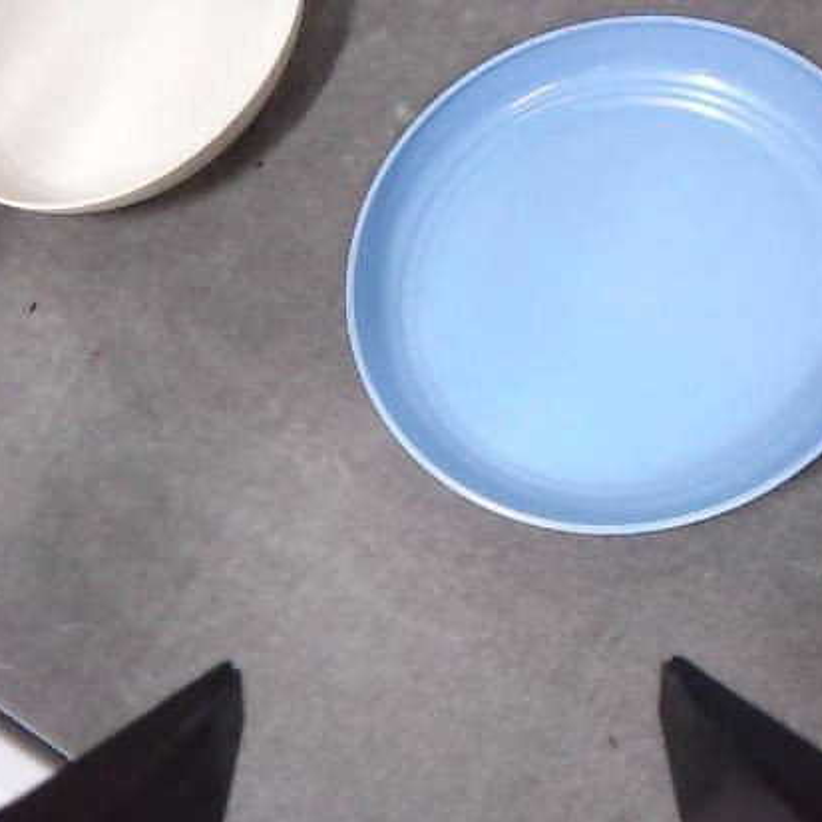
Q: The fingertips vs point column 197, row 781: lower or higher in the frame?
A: In the frame, the fingertips appear higher than point column 197, row 781.
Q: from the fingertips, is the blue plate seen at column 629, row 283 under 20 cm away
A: nope
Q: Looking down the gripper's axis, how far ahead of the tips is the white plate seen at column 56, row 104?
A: Still 35.6 cm.
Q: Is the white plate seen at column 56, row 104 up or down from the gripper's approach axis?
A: It's up in the gripper's frame.
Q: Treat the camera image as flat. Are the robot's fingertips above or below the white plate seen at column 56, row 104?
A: The robot's fingertips appear below the white plate seen at column 56, row 104 in the camera image.
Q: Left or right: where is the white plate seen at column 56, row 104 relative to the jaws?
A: Left, I think.
